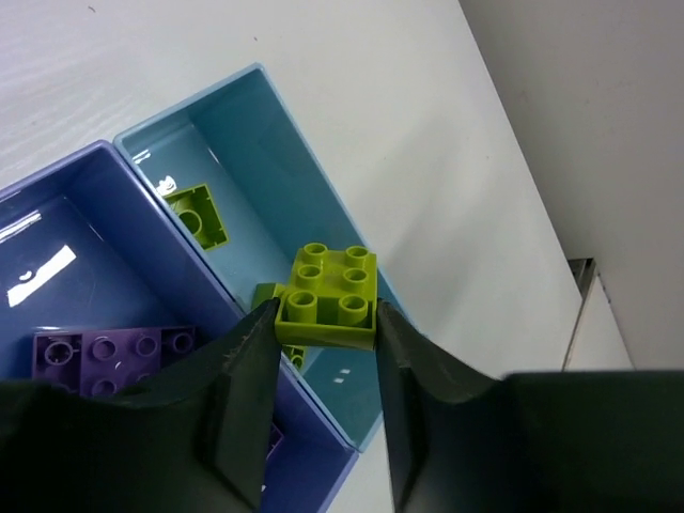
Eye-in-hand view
d(the light blue bin located at <322, 182>, the surface at <307, 290>)	0.07 meters
lens-to-light blue bin located at <322, 182> distance	0.20 meters
estimated depth of the yellow-green brick located at <329, 300>	0.14 meters
est. distance the yellow-green brick located at <329, 300> to the surface at <587, 436>	0.11 meters
the surface at <307, 290> distance from lens	0.15 meters
